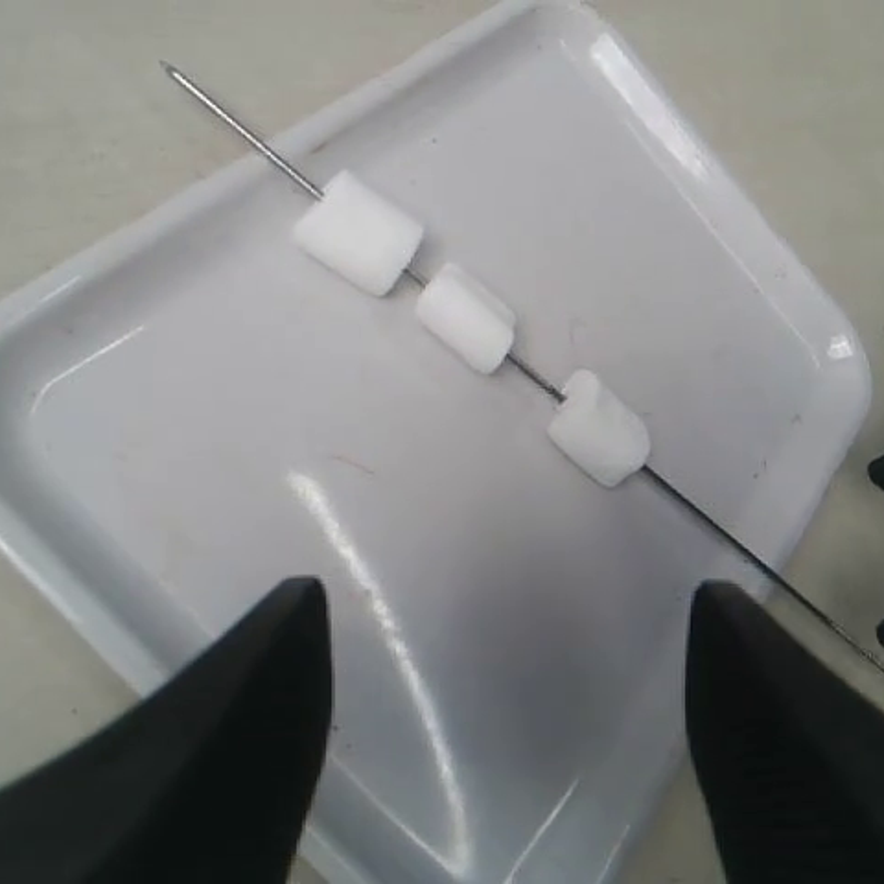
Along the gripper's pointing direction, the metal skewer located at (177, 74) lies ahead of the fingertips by 0.16 m.
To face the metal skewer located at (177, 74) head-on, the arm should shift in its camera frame up.
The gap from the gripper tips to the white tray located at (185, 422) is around 0.13 m.
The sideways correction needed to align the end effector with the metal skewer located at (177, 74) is 0.09 m to the left.
